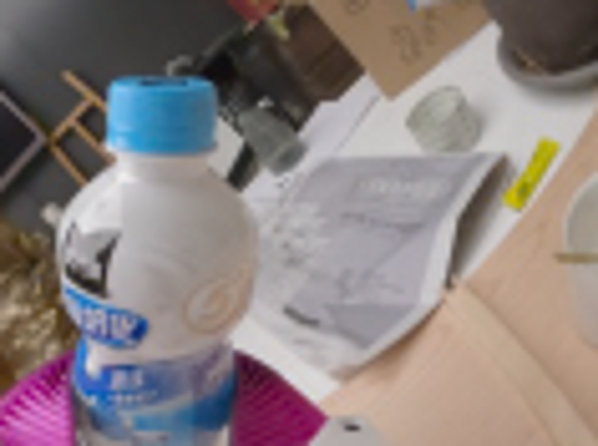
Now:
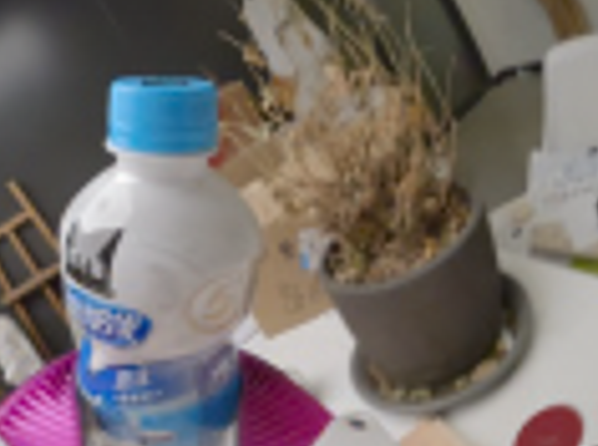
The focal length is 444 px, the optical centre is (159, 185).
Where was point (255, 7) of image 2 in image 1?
out of view
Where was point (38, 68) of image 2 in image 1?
out of view
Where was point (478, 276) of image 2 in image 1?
out of view
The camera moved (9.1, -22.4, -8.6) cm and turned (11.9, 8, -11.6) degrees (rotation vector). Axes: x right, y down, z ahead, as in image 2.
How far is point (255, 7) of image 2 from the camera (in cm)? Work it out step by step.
Same point in image 1: out of view, so can't triangulate
Depth ~ 210.3 cm
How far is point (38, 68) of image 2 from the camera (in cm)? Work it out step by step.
Same point in image 1: out of view, so can't triangulate
Depth ~ 239.6 cm
